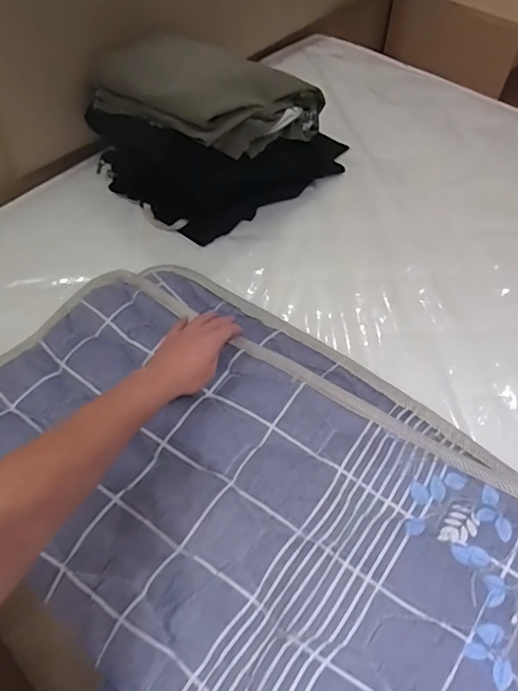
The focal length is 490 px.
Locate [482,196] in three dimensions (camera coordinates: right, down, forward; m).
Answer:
(0.395, -0.263, 0.862)

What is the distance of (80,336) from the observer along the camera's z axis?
0.662 meters

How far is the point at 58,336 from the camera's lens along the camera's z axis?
669mm

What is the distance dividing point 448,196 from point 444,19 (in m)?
0.727

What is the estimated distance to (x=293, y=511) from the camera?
0.526 metres

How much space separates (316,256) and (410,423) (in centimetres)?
30.8

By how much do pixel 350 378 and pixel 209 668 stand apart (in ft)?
1.177

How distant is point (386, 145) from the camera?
918 millimetres

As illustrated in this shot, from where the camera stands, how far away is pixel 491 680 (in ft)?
1.463

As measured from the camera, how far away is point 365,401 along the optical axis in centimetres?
61.2

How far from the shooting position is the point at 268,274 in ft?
2.501

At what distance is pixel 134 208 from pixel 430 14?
1016 millimetres

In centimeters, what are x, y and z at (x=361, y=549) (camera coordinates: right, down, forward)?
(10.5, 21.0, 50.2)

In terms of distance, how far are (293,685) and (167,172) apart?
0.723 metres

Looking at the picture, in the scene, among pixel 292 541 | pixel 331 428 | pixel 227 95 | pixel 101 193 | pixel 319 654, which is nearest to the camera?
pixel 319 654

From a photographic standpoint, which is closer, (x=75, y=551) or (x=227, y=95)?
(x=75, y=551)

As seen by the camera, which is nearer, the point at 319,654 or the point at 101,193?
the point at 319,654

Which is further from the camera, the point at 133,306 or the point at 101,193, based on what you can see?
the point at 101,193

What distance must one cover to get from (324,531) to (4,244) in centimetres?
69.1

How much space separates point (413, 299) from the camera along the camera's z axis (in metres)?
0.721

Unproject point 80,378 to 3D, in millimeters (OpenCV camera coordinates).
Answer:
(-229, 43, 624)

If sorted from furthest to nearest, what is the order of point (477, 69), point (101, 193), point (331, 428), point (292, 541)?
point (477, 69) → point (101, 193) → point (331, 428) → point (292, 541)

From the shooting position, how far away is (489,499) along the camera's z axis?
53.0cm
